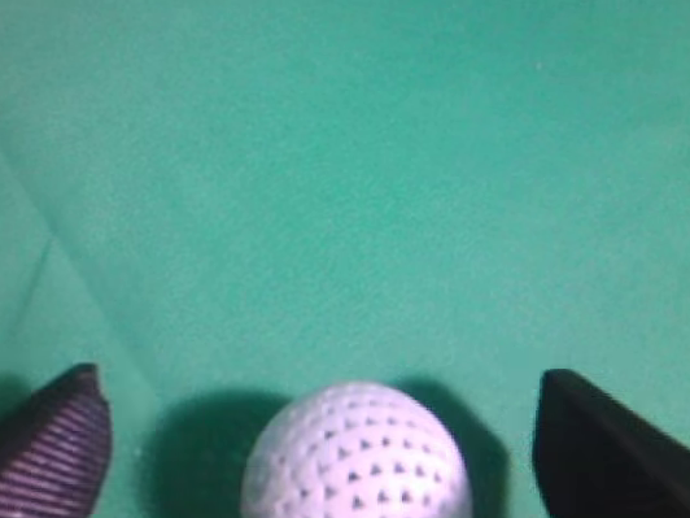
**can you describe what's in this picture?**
a pale pinkish ball with small dark dimples sits on a green surface between two dark gripper fingers.

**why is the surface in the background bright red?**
it's not red, it's green

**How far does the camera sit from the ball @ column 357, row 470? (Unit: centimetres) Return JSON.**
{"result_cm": 9.6}

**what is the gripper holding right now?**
nothing, it looks open

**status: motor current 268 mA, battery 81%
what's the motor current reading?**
268 mA

